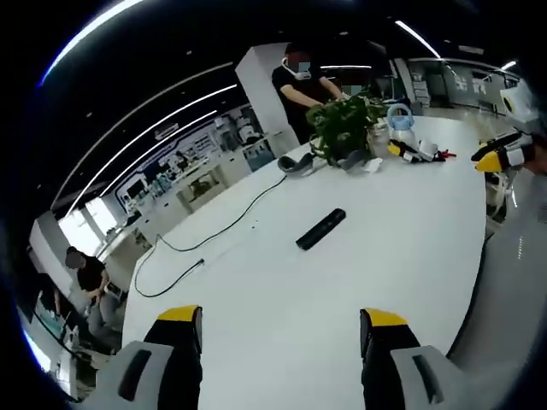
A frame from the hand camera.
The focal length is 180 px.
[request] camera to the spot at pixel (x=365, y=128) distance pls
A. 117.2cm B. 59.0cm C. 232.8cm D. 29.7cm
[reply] B
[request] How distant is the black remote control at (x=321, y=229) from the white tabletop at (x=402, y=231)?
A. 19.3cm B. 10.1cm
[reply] A
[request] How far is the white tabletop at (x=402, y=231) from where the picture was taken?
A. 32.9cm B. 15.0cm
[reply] A
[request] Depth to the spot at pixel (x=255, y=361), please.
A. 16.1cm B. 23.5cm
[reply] B
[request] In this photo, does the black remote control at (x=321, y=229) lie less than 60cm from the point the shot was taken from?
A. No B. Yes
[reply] B
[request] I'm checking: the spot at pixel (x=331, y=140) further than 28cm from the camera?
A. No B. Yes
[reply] B
